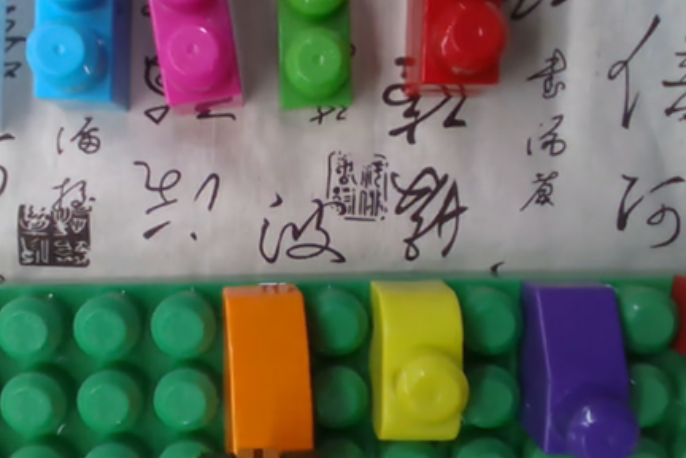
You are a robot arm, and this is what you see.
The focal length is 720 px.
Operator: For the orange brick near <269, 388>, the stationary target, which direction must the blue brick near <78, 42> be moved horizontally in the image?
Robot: right
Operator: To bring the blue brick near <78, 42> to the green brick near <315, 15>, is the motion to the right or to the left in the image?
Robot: right
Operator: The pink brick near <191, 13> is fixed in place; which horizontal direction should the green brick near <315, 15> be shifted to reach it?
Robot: left
